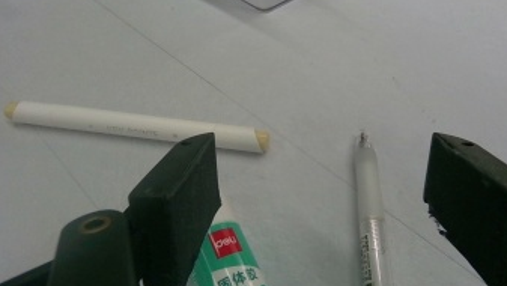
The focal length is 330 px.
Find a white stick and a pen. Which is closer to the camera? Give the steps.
White stick: at (136, 128), depth ≈ 17.3 cm
Pen: at (370, 220), depth ≈ 14.4 cm
Depths: 14.4 < 17.3
Closer: pen
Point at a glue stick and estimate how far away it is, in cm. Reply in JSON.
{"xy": [233, 276], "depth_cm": 11.2}
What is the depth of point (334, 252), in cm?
14.5
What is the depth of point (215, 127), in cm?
17.3
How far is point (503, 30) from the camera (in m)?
0.26
